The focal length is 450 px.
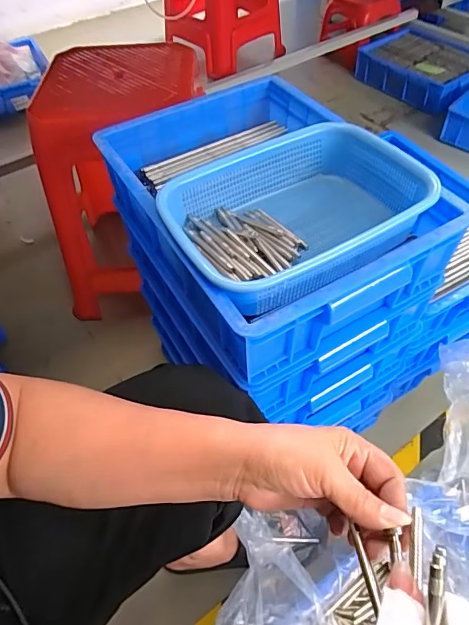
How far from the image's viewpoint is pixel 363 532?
0.305 m

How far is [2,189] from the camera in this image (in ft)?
4.428

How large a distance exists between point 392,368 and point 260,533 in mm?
321

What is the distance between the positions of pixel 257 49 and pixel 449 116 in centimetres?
81.9

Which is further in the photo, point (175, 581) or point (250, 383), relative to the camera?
point (175, 581)

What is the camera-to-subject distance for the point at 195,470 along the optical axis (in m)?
0.322

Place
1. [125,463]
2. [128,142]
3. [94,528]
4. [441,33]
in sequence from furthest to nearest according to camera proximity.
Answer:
[441,33] → [128,142] → [94,528] → [125,463]

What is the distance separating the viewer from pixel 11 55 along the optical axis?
1.515m

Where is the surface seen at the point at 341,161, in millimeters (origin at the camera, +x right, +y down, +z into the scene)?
(141, -199, 586)

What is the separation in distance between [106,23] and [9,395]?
2145mm

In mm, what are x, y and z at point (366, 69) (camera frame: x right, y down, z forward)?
(483, -889, 1627)

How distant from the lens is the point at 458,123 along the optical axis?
1383 millimetres

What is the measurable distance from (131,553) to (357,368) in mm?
367

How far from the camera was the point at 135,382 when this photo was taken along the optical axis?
440 mm

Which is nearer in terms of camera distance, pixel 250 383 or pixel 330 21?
pixel 250 383

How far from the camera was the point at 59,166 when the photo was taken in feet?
2.608

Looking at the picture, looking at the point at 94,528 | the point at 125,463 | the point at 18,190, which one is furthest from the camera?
the point at 18,190

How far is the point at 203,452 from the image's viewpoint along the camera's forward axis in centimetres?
31.8

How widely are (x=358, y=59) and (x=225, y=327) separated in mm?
1553

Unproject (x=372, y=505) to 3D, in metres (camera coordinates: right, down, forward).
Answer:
(0.089, 0.125, 0.293)

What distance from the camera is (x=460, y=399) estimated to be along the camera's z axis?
806 millimetres

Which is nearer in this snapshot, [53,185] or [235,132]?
[235,132]

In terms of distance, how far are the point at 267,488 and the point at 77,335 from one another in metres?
0.832
